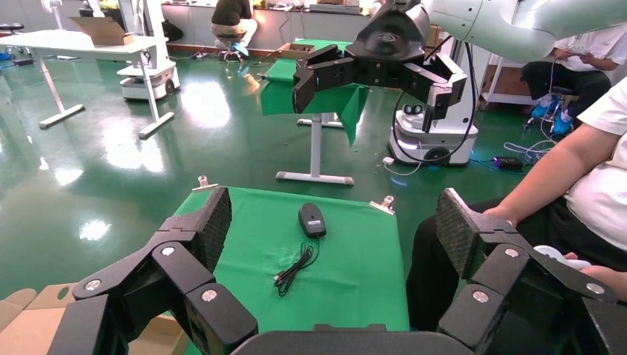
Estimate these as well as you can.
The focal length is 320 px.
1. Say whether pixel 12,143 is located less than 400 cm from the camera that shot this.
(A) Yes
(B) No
(A) Yes
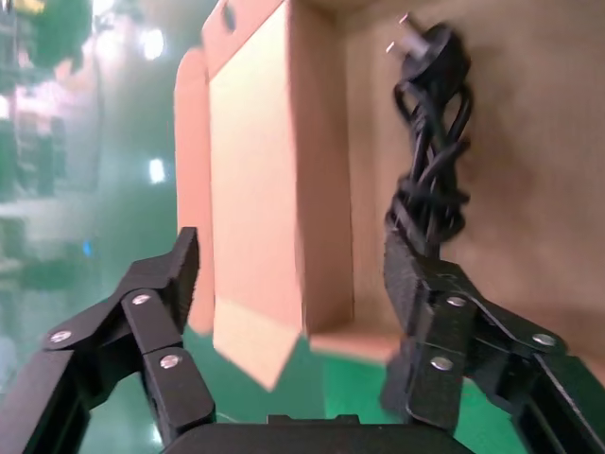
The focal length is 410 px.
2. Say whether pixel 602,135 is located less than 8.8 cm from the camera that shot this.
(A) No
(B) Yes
(A) No
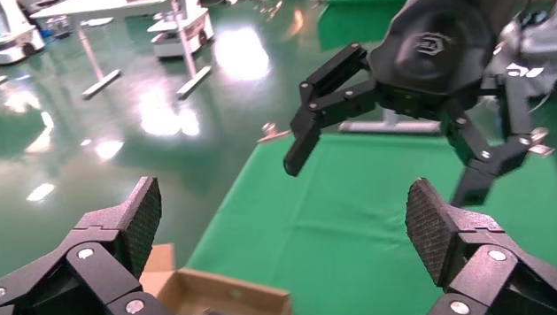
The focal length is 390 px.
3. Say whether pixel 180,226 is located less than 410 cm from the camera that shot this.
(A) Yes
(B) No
(A) Yes
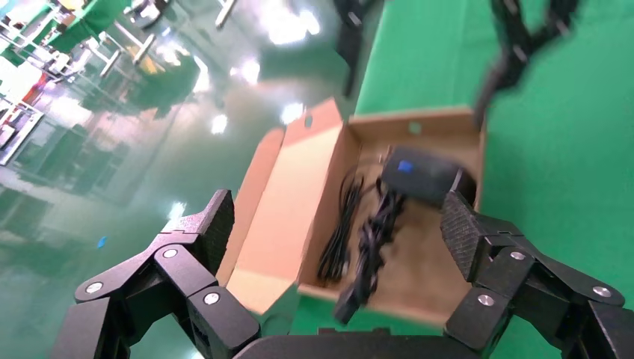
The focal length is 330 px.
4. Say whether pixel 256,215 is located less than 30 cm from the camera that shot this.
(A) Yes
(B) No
(B) No
